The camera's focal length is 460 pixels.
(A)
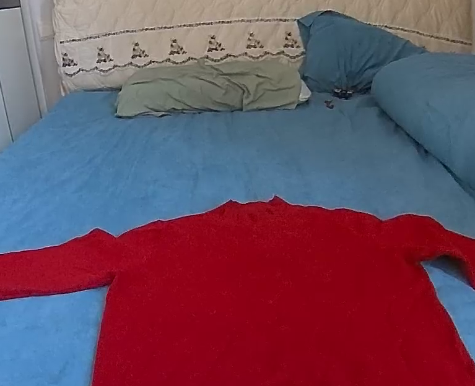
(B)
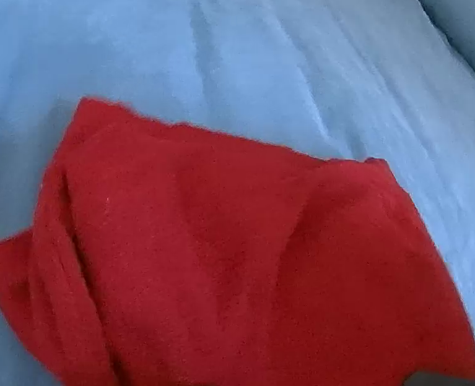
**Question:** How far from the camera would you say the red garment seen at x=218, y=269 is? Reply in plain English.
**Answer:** Looks like 17.5 centimeters.

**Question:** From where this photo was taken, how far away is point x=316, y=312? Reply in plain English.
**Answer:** Roughly 18.4 centimeters.

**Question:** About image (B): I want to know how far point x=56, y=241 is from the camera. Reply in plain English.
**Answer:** That's 15.4 centimeters.

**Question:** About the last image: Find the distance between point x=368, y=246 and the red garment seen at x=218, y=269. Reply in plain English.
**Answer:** They're about 7.8 centimeters apart.

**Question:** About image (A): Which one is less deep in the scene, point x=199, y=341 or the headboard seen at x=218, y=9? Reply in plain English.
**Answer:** Point x=199, y=341 is nearer the lens.

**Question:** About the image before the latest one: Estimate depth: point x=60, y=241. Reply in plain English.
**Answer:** Roughly 72.4 centimeters from the viewpoint.

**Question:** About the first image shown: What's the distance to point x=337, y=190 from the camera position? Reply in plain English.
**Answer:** Somewhere near 89.5 centimeters.

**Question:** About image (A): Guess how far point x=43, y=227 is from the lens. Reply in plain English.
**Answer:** I'd estimate 77.0 centimeters.

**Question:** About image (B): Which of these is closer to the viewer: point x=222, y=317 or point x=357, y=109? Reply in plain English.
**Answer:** Point x=222, y=317, by the look of it.

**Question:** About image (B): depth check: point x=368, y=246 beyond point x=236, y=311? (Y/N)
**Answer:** Y

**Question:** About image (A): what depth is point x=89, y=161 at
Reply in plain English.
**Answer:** Depth: 107.8 centimeters.

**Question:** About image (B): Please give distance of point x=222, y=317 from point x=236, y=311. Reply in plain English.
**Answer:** Best guess: 0.6 centimeters.

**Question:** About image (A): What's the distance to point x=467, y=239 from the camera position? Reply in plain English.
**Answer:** 70.6 centimeters, roughly.

